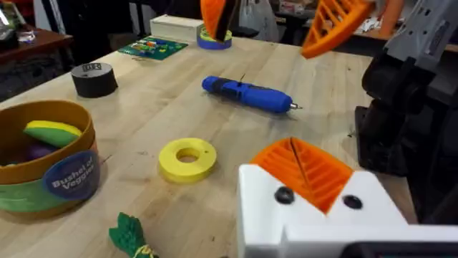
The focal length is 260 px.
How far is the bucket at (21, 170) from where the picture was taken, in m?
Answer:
0.262
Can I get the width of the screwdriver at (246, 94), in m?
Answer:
0.045
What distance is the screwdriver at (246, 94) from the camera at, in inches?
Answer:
21.5
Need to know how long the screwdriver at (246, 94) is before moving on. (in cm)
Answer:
22.7
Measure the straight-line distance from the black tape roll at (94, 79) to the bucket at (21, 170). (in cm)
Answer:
33.4
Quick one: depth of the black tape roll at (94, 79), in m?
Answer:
0.552
